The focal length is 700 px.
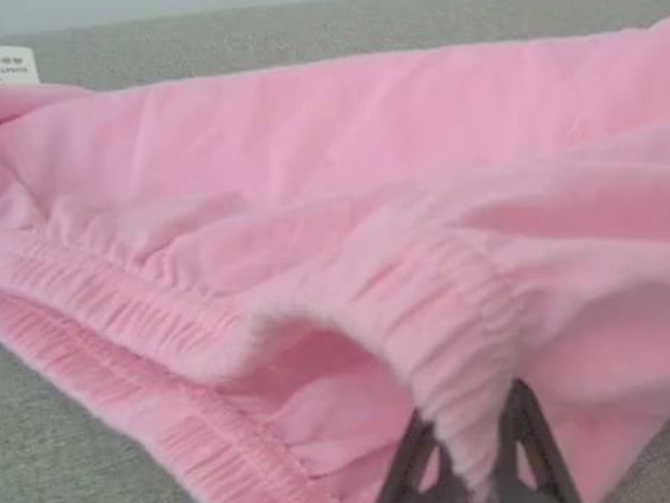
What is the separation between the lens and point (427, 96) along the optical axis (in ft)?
0.803

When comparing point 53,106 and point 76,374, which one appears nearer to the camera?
point 76,374

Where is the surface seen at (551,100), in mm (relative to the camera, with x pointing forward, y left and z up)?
(238, -73, 52)

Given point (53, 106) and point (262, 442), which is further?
point (53, 106)

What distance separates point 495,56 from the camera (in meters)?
0.255

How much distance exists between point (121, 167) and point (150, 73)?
10.8 cm

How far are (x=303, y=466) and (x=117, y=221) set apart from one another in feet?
0.299

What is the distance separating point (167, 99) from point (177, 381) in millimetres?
107

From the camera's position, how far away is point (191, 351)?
0.569 feet

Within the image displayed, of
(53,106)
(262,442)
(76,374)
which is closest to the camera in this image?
(262,442)

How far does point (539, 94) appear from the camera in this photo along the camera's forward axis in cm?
24.0

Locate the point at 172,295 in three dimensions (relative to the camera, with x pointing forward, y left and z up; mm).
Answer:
(185, 39, -12)

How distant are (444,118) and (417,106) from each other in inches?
0.43

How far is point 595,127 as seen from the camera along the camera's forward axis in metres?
0.228

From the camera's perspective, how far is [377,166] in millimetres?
228

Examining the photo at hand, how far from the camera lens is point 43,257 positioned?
19.8cm

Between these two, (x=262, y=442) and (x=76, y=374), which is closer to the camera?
(x=262, y=442)

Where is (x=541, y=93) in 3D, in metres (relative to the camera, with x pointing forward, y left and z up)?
(0.240, -0.071, 0.055)

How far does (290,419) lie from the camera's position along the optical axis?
16.1 centimetres

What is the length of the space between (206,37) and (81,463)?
234mm

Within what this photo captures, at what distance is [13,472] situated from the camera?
0.583 ft

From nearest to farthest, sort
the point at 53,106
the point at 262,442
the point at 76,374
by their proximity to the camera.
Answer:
the point at 262,442 → the point at 76,374 → the point at 53,106

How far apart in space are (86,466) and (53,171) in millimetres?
92
